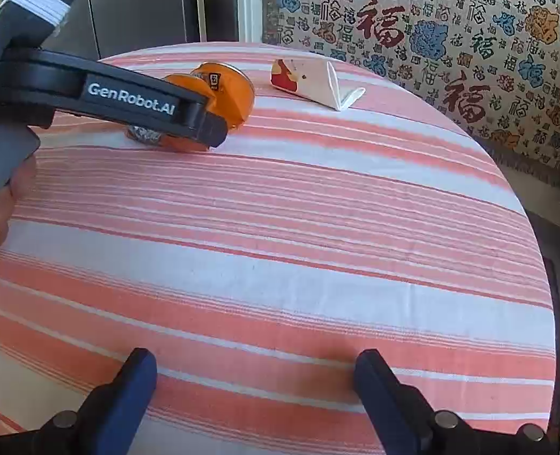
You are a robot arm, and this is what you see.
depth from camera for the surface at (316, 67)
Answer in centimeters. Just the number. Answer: 25.1
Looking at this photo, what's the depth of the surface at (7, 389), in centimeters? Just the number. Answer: 9.5
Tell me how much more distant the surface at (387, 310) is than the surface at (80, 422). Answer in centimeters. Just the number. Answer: 7.7
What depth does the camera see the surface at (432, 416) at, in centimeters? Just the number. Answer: 7.2
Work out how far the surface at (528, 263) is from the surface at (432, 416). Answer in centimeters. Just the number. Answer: 15.3
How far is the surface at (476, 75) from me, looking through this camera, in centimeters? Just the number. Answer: 58.9
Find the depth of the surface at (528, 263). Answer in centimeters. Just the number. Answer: 16.6
